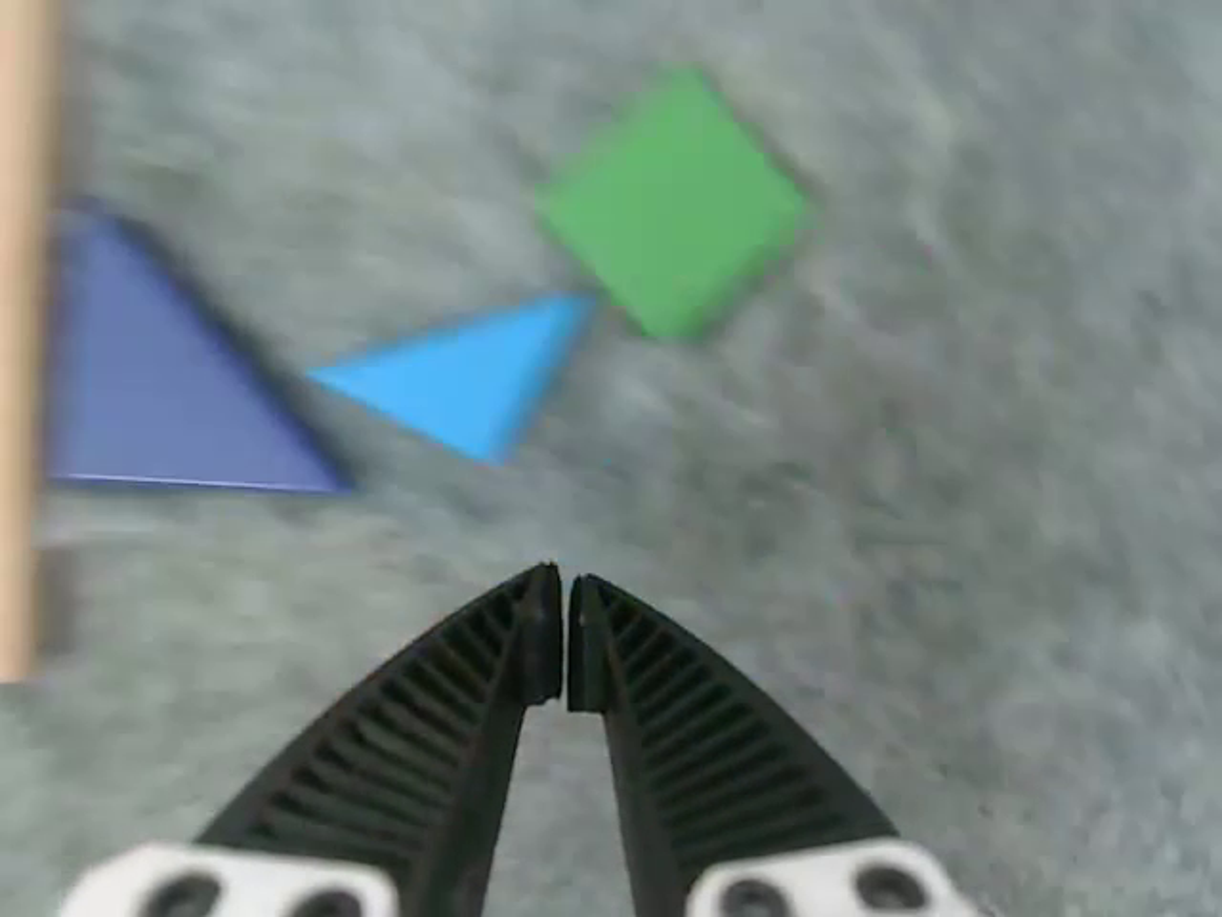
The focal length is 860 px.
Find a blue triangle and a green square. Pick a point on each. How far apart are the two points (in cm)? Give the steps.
Blue triangle: pixel (468, 373), depth ≈ 14.9 cm
Green square: pixel (673, 201), depth ≈ 14.9 cm
Gap in the image plane ≈ 4.6 cm
Depth gap = 14.9 − 14.9 = 0.0 cm
Total distance = √(gap in the image plane² + depth gap²) = √(4.6² + 0.0²) = 4.6 cm
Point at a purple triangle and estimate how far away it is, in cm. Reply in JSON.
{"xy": [144, 383], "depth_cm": 14.4}
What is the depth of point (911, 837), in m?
0.17
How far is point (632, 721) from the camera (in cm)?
9.8
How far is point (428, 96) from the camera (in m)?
0.15
